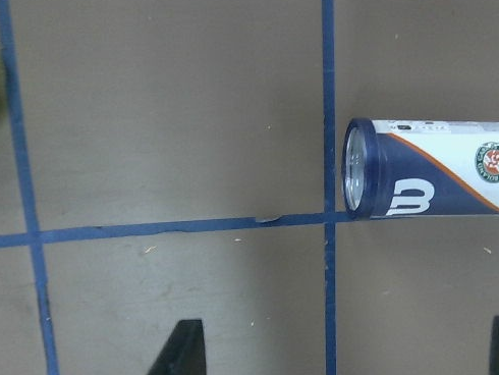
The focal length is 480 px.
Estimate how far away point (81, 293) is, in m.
0.390
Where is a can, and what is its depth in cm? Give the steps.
Position in the image: (404, 167)
Edge pixels: (484, 122), (484, 213)
Span in pixels = 213 - 122 = 91 px
Actual span ≈ 6.7 cm
Distance from the camera = focal length * actual span / span in pixels = 480 * 6.7 / 91 = 35.3 cm
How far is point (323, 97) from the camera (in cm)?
38.4
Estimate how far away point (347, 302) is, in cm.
42.6
